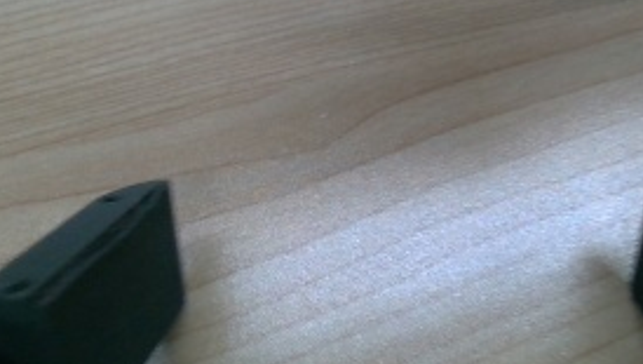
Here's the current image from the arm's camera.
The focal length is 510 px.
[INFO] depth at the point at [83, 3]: 138 mm
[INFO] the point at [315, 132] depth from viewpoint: 115 mm
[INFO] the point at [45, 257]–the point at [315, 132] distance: 62 mm
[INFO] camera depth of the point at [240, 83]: 123 mm
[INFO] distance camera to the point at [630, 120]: 109 mm
